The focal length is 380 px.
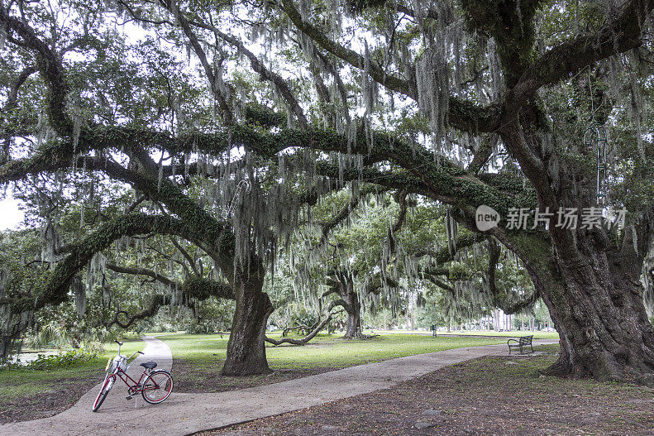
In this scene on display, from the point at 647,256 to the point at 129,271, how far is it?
57.3 feet

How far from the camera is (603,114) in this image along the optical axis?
25.9 feet

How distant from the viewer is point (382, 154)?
805 cm

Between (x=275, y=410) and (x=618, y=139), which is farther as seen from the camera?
(x=618, y=139)

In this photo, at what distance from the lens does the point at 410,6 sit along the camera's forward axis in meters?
7.68

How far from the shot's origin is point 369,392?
246 inches

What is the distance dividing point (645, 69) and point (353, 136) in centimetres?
464

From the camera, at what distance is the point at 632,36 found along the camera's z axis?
4.72 meters

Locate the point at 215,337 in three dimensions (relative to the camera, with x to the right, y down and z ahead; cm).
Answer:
(-936, 1006, 3150)

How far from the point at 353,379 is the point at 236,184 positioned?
192 inches

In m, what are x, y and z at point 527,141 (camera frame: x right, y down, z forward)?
(4.07, -1.54, 7.58)

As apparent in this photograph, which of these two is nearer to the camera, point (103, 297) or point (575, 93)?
point (575, 93)

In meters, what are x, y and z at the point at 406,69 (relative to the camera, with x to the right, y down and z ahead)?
(1.35, -2.51, 6.36)

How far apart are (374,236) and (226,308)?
11.6 metres

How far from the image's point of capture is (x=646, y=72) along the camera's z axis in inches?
222

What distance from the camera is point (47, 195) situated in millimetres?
9658

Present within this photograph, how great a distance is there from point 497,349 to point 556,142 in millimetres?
10252

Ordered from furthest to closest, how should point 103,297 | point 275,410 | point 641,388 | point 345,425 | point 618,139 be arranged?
point 103,297 → point 618,139 → point 641,388 → point 275,410 → point 345,425

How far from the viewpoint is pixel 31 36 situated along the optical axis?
676cm

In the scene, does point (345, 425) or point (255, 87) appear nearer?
point (345, 425)

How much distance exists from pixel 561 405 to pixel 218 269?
8.74m

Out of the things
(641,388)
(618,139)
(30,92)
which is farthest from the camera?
(30,92)

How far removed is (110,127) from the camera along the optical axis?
7.47 metres
